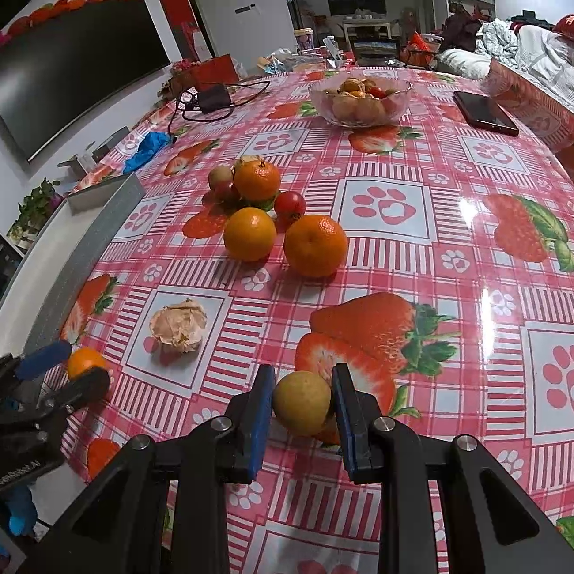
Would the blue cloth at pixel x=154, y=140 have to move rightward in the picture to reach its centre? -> Yes
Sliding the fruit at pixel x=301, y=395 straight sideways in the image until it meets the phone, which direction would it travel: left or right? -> Right
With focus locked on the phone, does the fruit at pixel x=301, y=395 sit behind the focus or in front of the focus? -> In front of the focus
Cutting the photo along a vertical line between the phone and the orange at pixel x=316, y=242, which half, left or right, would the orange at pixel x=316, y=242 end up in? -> Left
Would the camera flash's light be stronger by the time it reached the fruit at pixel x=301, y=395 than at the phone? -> Yes
